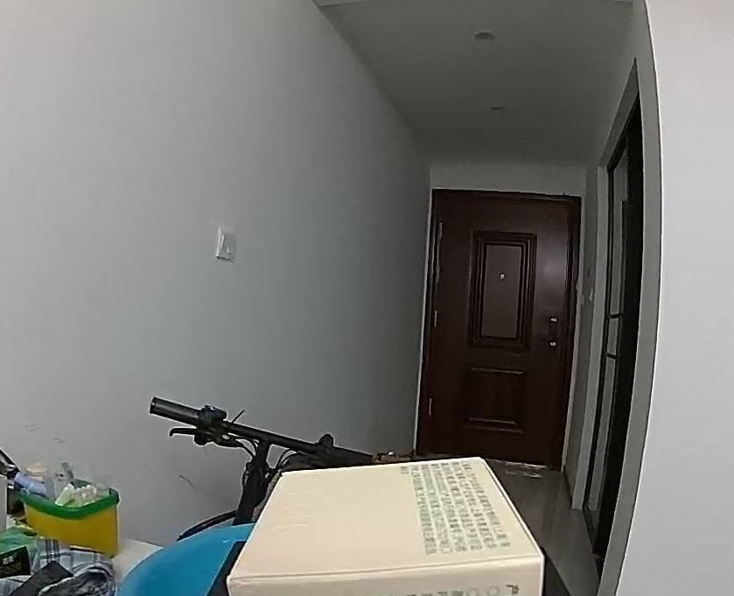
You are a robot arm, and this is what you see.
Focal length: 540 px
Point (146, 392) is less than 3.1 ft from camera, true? No.
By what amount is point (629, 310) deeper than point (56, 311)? 4.7 ft.
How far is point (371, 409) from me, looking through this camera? 10.1 ft.
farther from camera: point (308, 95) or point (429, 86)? Point (429, 86).
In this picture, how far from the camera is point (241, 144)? 5.3 ft.
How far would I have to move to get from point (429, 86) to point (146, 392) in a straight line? 8.0 ft.
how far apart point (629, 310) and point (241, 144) 6.1 ft.
